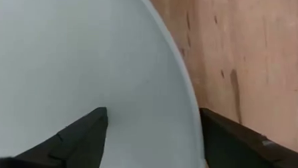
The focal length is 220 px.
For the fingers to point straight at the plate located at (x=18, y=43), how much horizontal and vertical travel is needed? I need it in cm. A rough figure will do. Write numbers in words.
left seven centimetres; up three centimetres

